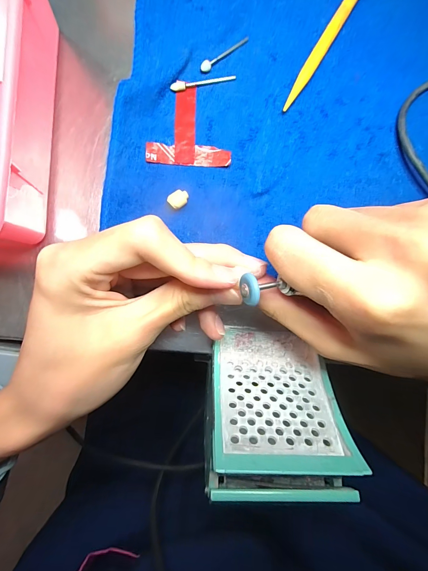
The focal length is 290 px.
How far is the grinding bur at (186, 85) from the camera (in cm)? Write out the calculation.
Opposite edges: (169, 88), (235, 75)
True size ~ 4.7 cm
Size in the image = sqrt((235 - 169)**2 + (88 - 75)**2) = 67 px
Distance from the camera = focal length * true size / size in the image = 290 * 4.7 / 67 = 20.3 cm
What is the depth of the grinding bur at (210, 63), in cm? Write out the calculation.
Opposite edges: (201, 72), (246, 37)
True size ~ 4.1 cm
Size in the image = sqrt((246 - 201)**2 + (72 - 37)**2) = 57 px
Distance from the camera = focal length * true size / size in the image = 290 * 4.1 / 57 = 20.9 cm
